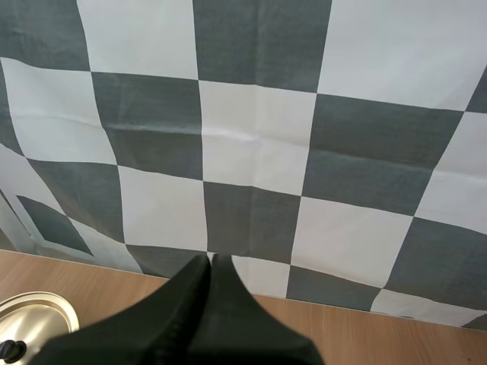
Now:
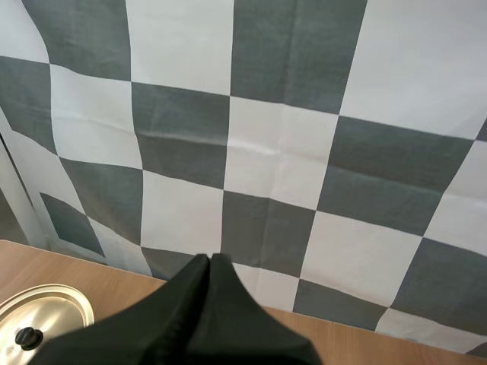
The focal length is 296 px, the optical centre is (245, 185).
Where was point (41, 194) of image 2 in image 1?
[18, 196]
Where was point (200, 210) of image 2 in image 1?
[181, 203]
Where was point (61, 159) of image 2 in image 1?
[29, 160]
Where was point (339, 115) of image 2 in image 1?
[317, 94]
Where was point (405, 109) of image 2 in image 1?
[388, 82]
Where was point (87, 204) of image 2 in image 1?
[65, 205]
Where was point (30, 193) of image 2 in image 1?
[7, 196]
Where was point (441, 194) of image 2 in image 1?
[431, 171]
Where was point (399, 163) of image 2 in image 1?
[385, 141]
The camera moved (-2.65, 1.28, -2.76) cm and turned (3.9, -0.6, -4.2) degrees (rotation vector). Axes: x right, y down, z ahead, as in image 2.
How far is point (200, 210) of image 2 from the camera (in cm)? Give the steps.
Same point in image 1: (181, 203)
Lens distortion: small
Without the rotation = (181, 203) rotated by (-3.9, 0.6, 4.2) degrees = (182, 219)
Shift in x = 182 − 200 = -18 px
Pixels from centre = 182 − 245 = -63 px
Depth = (focal length × move right − pixels from centre × move ahead) / shift = (296 × (-2.65) − (-63) × (-2.76)) / (-18) = (-784.4 − 173.88) / (-18) = -958.28 / (-18) = 53.2 cm
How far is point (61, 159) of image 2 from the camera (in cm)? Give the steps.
Same point in image 1: (29, 160)
Lens distortion: small
Without the rotation = (29, 160) rotated by (-3.9, 0.6, 4.2) degrees = (36, 165)
Shift in x = 36 − 61 = -25 px
Pixels from centre = 36 − 245 = -209 px
Depth = (focal length × move right − pixels from centre × move ahead) / shift = (296 × (-2.65) − (-209) × (-2.76)) / (-25) = (-784.4 − 576.84) / (-25) = -1361.24 / (-25) = 54.4 cm
